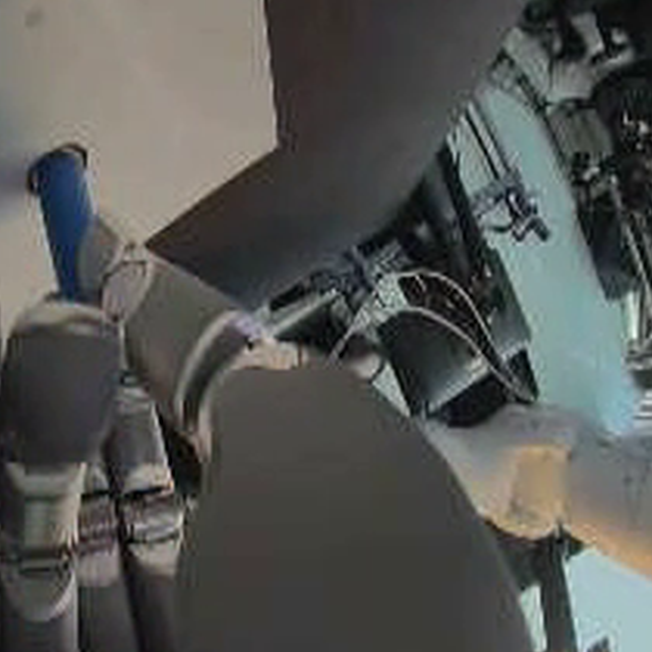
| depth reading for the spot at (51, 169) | 11.0 centimetres. |
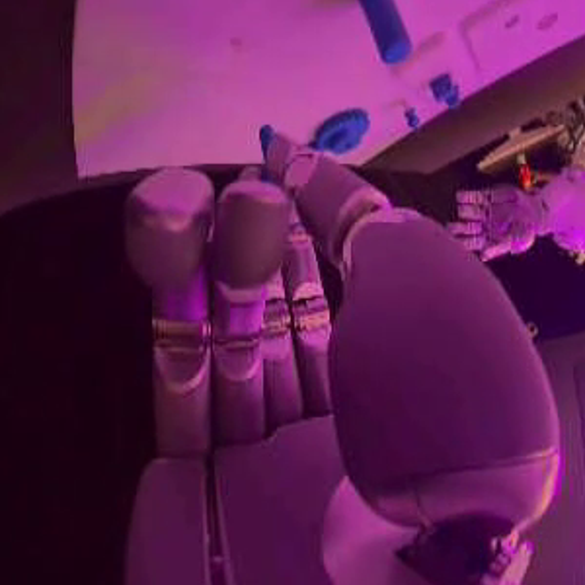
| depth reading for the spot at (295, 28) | 11.8 centimetres. |
